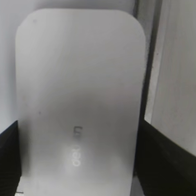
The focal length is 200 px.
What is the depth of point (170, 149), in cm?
8.6
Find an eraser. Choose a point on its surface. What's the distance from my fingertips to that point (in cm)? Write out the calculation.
Where the fingertips would meet: pixel (78, 132), depth ≈ 12.1 cm
Eraser: pixel (79, 94), depth ≈ 9.5 cm
Ahead = object depth − fingertip depth = 9.5 − 12.1 = -2.6 cm
Right of the fingertips ≈ 0.1 cm
Down from the fingertips ≈ -2.4 cm
Straight-line distance = √(ahead² + right² + down²) = √((-2.6)² + 0.1² + (-2.4)²) = 3.5 cm
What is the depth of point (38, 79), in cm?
9.5
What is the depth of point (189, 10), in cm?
12.4
